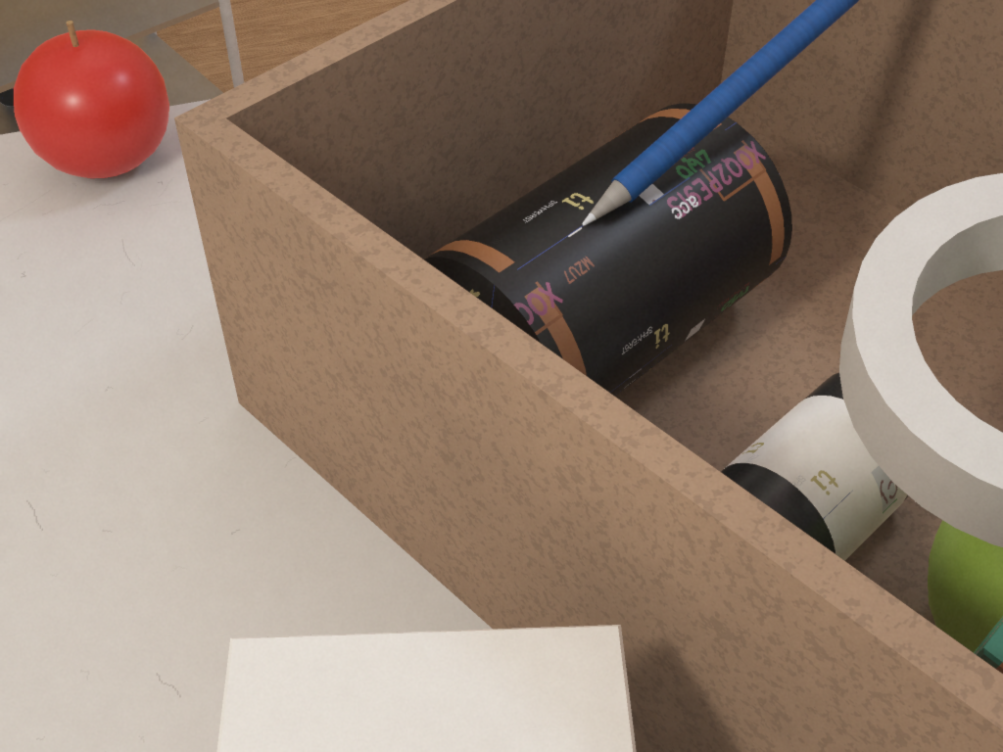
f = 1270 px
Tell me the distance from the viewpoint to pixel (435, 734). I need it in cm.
26.6
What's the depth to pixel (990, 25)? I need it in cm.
43.6
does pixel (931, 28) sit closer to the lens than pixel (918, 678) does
No
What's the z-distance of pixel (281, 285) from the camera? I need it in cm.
36.0
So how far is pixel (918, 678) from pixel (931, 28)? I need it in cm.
29.1
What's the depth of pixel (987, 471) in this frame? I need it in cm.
29.1
